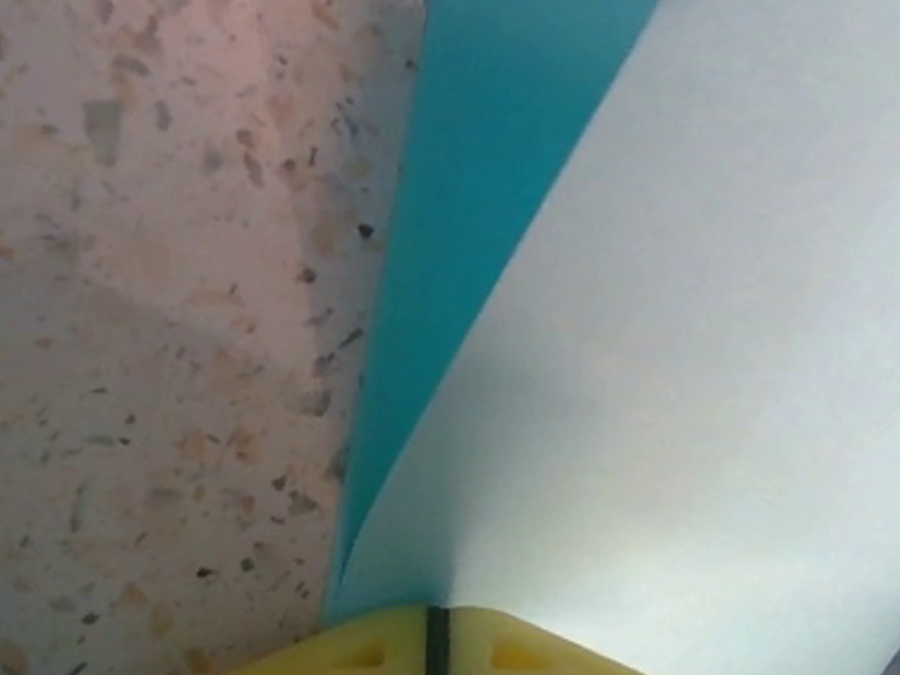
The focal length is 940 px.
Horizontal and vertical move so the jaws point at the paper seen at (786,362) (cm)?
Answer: right: 4.0 centimeters and up: 1.8 centimeters
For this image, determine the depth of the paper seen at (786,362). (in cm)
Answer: 10.9 centimeters
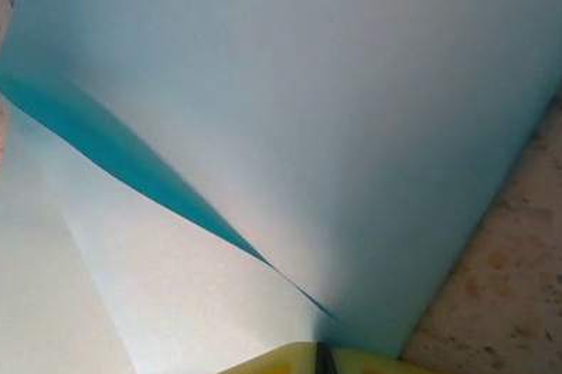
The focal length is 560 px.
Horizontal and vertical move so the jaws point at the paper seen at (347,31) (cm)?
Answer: right: 0.2 centimeters and up: 5.6 centimeters
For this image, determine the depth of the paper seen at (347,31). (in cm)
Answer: 6.9 centimeters
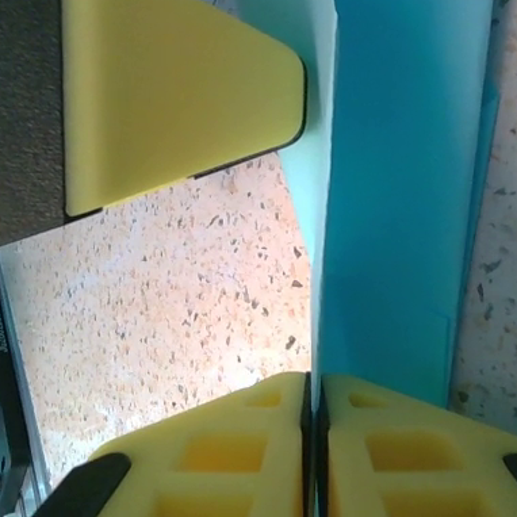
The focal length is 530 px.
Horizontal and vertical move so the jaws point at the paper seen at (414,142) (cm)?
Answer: right: 1.8 centimeters and up: 3.9 centimeters
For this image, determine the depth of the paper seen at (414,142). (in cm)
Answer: 9.8 centimeters
